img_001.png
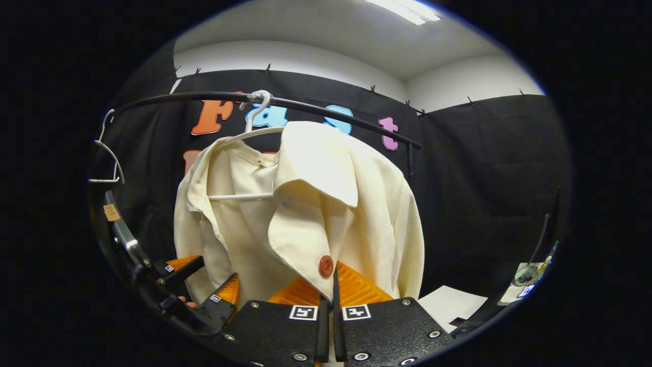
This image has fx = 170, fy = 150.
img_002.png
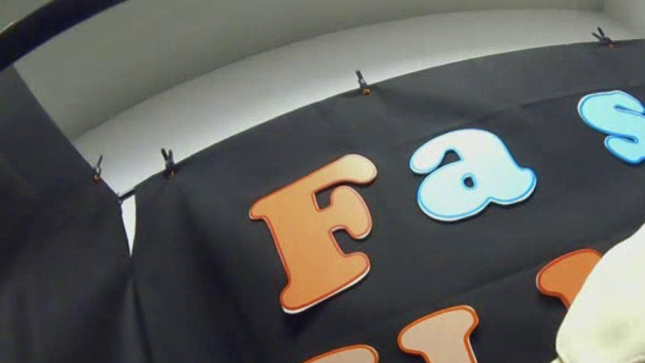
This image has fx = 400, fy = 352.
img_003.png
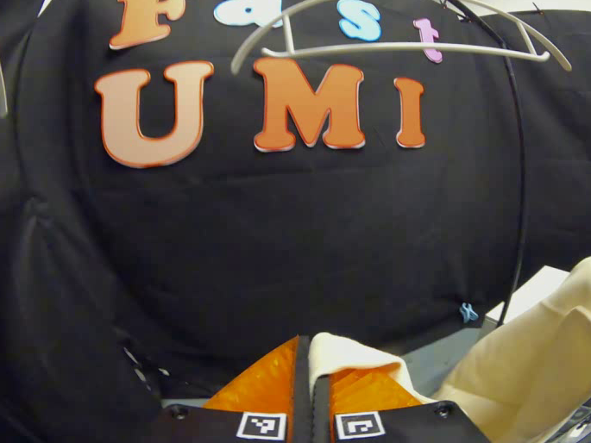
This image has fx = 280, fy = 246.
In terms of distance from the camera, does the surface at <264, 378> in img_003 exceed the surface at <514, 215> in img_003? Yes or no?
no
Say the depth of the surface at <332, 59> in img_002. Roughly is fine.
It's about 1707 mm away.
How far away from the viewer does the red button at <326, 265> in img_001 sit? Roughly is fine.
Its depth is about 101 mm.
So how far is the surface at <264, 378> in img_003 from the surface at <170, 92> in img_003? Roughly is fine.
Around 757 mm.
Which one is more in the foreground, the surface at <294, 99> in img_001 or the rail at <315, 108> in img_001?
The rail at <315, 108> in img_001 is in front.
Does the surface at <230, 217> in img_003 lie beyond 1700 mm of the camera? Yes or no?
no
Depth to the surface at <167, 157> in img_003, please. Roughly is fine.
About 647 mm.
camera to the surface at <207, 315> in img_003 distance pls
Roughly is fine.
It's 770 mm away.
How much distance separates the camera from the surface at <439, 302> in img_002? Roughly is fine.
About 582 mm.
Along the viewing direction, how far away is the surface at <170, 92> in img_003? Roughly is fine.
Somewhere near 606 mm.
